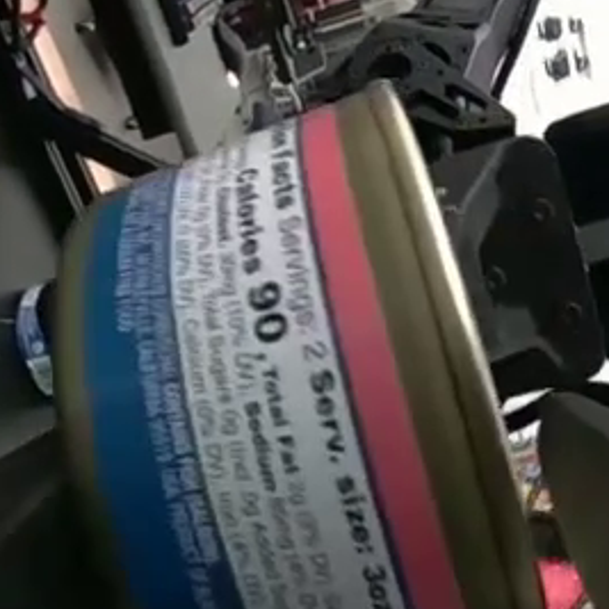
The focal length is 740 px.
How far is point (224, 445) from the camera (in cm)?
7.9
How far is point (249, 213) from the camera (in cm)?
8.6
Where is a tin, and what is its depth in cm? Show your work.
Pixel: (295, 473)
Edge pixels: (76, 485), (488, 382)
Size in pixels = sqrt((488 - 76)**2 + (485 - 382)**2) = 425 px
Real size ~ 4.4 cm
Distance from the camera = focal length * real size / size in pixels = 740 * 4.4 / 425 = 7.7 cm
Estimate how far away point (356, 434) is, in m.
0.077
